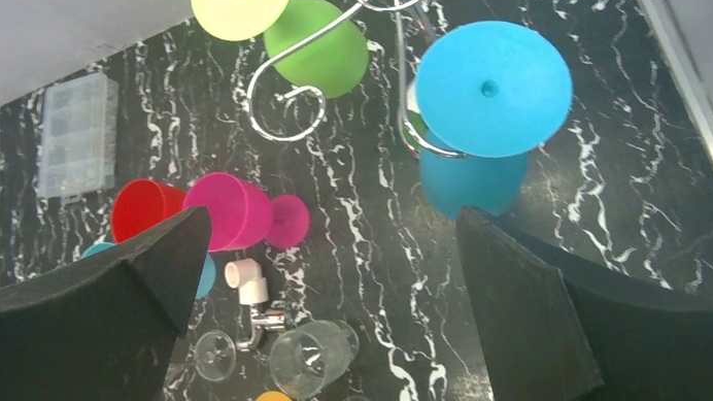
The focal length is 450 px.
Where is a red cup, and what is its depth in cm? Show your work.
Position in the image: (149, 199)
Endpoints: (111, 220), (174, 186)
Size in the image = √((174 - 111)² + (220 - 186)²) = 72 px
Actual size ≈ 8.4 cm
Depth = focal length × actual size / size in the image = 450 × 8.4 / 72 = 52.5 cm
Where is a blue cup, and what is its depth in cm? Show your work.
Position in the image: (477, 181)
Endpoints: (422, 184), (521, 187)
Size in the image = √((521 - 422)² + (187 - 184)²) = 99 px
Actual size ≈ 6.9 cm
Depth = focal length × actual size / size in the image = 450 × 6.9 / 99 = 31.4 cm
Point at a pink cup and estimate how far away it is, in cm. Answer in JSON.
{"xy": [250, 218], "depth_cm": 46.7}
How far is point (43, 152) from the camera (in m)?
0.77
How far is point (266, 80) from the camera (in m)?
0.68
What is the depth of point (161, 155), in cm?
72.9
